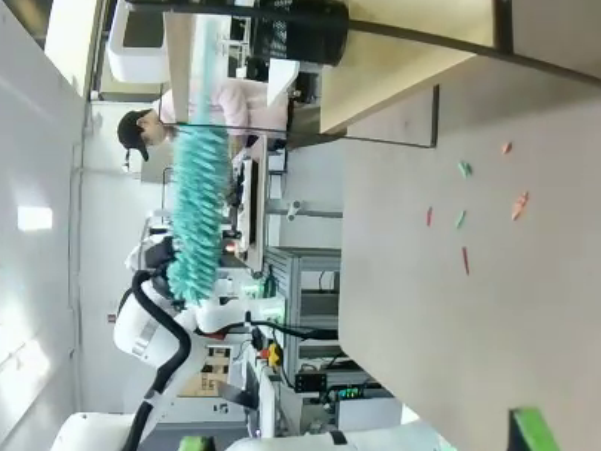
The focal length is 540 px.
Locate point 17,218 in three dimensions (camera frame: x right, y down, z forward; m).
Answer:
(-2.362, -0.097, 4.101)

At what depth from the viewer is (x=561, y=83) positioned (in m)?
0.541

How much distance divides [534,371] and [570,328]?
0.317 ft

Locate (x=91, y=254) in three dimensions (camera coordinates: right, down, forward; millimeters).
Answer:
(-2269, 279, 5572)

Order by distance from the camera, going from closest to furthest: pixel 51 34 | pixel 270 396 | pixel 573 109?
pixel 573 109 → pixel 270 396 → pixel 51 34

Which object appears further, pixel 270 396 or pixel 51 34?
pixel 51 34

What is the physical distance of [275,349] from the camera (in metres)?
2.726

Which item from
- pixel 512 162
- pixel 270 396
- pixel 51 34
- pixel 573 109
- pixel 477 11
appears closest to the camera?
pixel 477 11

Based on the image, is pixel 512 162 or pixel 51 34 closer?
pixel 512 162

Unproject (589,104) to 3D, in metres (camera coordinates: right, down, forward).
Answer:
(0.289, -0.128, 0.485)

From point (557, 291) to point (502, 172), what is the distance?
0.210 meters

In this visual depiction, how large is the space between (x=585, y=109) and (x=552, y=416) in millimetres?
334

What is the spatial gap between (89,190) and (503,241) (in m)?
5.481

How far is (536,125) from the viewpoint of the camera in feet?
1.959

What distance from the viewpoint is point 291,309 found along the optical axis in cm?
273.9

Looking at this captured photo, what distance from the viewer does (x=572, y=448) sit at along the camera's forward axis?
18.92 inches

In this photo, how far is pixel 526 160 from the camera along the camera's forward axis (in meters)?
0.629

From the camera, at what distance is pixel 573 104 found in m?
0.516

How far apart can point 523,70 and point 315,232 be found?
278.7 centimetres

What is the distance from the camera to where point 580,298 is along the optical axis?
49.6 cm

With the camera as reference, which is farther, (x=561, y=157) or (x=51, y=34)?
(x=51, y=34)

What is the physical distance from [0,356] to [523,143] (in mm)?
4229

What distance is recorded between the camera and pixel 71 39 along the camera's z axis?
16.890 ft
